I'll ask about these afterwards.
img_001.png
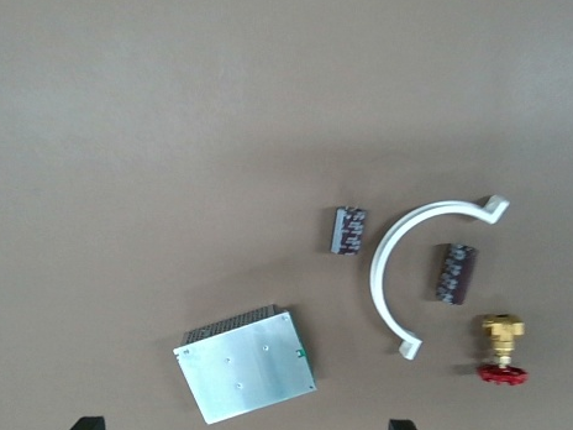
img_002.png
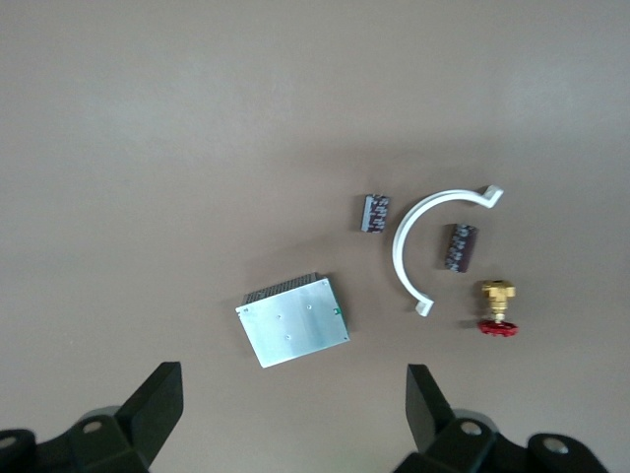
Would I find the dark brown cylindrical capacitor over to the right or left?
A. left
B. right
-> B
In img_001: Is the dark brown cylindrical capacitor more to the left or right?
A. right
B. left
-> A
